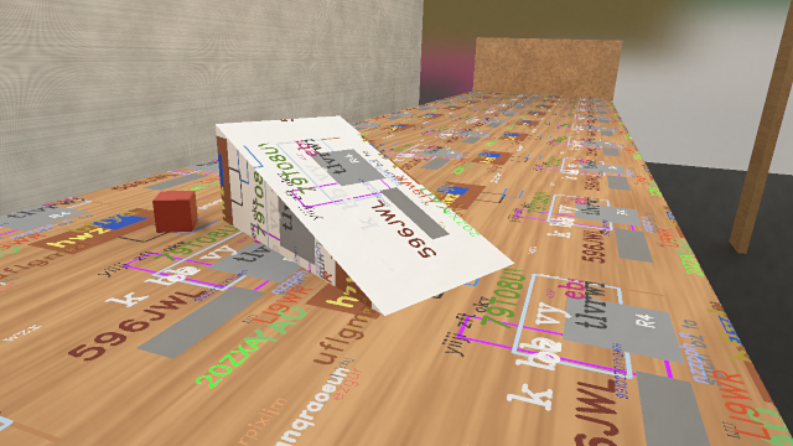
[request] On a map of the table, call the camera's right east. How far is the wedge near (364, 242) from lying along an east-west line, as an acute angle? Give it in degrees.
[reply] 48
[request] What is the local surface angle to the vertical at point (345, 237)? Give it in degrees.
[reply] 69
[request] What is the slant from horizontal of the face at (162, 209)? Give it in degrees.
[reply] 90
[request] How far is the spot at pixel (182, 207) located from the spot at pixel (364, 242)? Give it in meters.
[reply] 0.147
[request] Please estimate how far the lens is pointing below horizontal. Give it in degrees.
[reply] 19
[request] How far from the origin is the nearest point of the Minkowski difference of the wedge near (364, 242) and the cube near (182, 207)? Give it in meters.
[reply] 0.019
